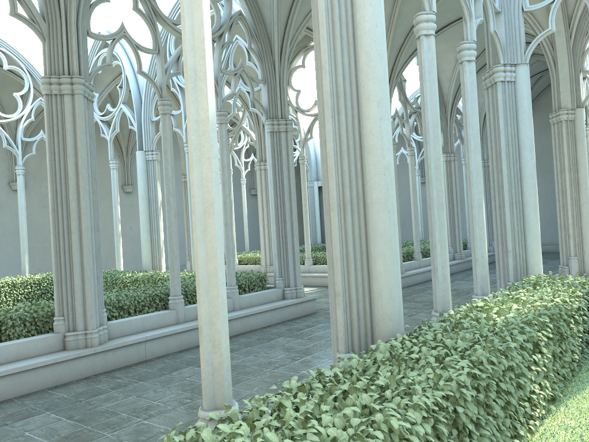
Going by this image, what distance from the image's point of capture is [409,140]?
51.6 feet

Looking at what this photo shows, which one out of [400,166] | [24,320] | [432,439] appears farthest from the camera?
[400,166]

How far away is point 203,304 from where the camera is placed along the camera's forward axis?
2.92 m

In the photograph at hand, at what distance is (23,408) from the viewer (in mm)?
5644

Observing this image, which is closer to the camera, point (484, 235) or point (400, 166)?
point (484, 235)

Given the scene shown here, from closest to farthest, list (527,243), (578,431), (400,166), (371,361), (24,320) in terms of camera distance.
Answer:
(371,361) → (578,431) → (24,320) → (527,243) → (400,166)

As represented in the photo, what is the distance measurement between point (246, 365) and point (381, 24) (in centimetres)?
468

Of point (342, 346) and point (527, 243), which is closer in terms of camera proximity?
point (342, 346)

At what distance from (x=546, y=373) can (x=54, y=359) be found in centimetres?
559

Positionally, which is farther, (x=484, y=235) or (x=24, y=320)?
(x=24, y=320)

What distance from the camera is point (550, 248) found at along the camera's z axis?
2322 centimetres

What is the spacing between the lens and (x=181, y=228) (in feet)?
80.2

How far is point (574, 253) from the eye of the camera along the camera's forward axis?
1122 centimetres

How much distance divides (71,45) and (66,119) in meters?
1.06

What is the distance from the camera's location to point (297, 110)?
16.3 meters

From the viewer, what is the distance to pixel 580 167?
11.3 meters

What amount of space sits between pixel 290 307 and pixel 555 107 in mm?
7539

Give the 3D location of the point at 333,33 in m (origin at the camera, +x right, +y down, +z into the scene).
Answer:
(0.31, -1.50, 4.07)

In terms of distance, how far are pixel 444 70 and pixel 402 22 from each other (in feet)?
14.5

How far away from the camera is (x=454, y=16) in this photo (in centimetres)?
1447

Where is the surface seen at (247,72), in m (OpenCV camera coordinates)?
(-0.93, -2.95, 10.16)

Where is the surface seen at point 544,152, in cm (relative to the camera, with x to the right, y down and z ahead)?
(1149, -315, 2339)

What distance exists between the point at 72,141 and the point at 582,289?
675cm
